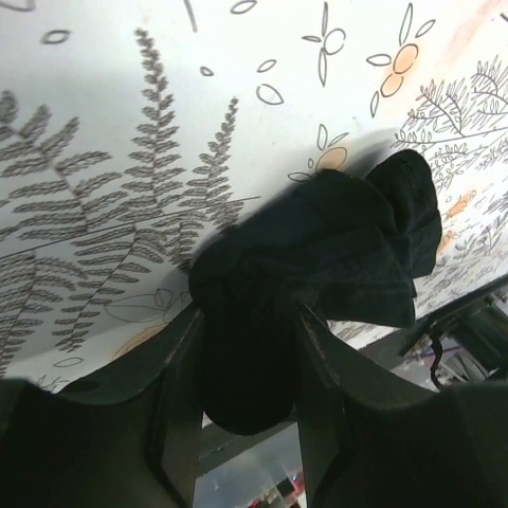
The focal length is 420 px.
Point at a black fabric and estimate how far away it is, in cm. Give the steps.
Position in the image: (339, 248)
Opposite edges: (202, 364), (435, 192)
Apparent span = √((435 − 202)² + (364 − 192)²) = 290 px
Actual span ≈ 10.0 cm
Distance from the camera = focal length × actual span ÷ apparent span = 420 × 10.0 ÷ 290 = 14.5 cm
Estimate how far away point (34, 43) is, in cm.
6.9
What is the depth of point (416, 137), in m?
0.156
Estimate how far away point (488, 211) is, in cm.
27.1
